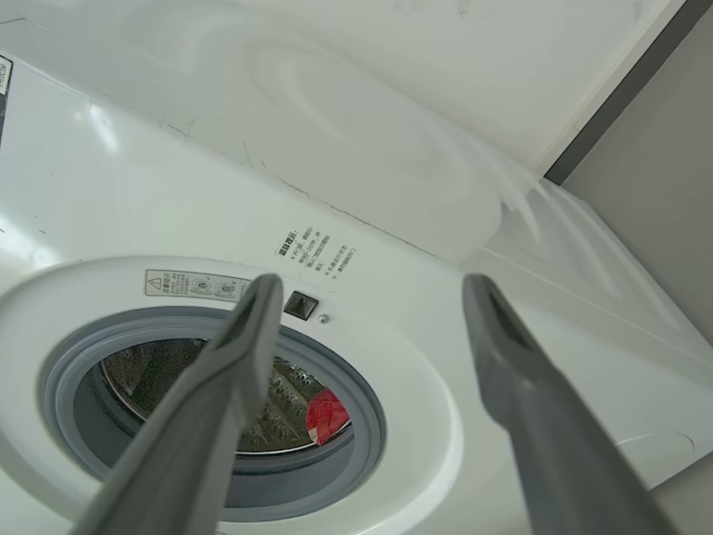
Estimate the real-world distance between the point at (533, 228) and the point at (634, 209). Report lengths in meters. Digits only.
0.338

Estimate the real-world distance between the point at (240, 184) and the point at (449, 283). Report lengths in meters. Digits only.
0.162

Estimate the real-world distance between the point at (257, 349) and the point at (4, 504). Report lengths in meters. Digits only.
0.650

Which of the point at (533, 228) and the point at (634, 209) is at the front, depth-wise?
point at (533, 228)

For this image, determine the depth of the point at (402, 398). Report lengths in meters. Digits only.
0.444

